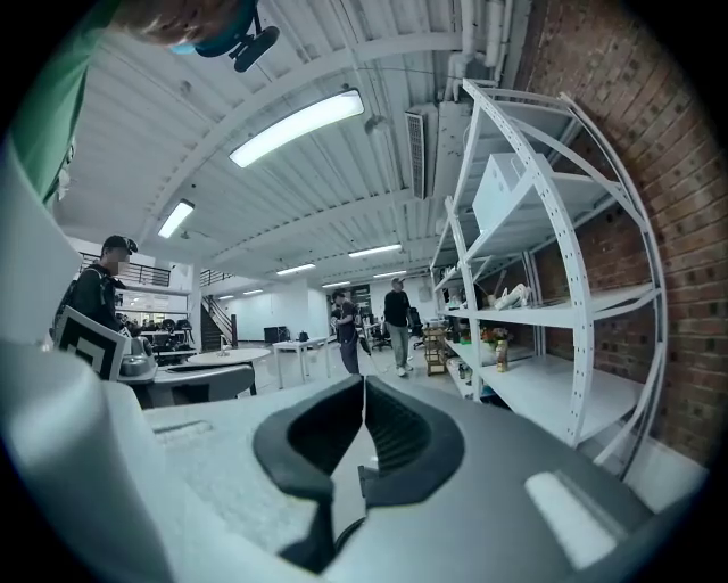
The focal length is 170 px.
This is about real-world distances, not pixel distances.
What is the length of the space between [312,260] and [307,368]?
9.997 ft

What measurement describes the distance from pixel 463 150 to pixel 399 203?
1226mm

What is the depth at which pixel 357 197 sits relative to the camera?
8.242 feet

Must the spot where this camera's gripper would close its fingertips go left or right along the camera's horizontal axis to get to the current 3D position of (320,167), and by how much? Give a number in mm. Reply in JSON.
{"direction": "left", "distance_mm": 536}

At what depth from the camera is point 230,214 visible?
2.28 m

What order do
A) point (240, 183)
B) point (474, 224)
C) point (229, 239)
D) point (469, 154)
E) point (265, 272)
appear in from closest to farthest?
point (469, 154)
point (474, 224)
point (240, 183)
point (229, 239)
point (265, 272)

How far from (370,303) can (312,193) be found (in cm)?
390.7

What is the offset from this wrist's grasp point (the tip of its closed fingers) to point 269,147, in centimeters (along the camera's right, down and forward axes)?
(-78.3, -122.3, 96.2)

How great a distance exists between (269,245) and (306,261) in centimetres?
143.7

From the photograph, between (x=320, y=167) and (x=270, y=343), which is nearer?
(x=320, y=167)

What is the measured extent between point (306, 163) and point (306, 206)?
0.88 meters

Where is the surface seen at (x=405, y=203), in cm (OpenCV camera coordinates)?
(64.0, -130.7, 243.2)

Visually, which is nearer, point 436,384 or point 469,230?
point 469,230

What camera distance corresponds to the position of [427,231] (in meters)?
3.95

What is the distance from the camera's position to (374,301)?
5.52m

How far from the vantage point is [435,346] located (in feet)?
9.36

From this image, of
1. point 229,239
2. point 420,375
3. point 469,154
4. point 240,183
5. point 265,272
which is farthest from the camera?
point 265,272

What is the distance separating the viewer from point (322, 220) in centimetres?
276.4

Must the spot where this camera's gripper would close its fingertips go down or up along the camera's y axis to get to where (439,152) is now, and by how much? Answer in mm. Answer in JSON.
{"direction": "up", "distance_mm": 1411}

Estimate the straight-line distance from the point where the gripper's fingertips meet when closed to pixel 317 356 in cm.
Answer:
498.1

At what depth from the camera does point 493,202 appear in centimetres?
65.3

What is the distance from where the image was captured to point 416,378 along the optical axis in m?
2.47

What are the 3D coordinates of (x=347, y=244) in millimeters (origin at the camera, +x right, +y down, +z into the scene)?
(-418, -1108, 4221)

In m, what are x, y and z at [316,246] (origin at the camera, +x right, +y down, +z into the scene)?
(-1.176, -1.034, 4.098)

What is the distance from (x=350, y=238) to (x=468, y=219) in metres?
2.94

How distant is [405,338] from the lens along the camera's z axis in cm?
292.1

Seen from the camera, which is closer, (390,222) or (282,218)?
(282,218)
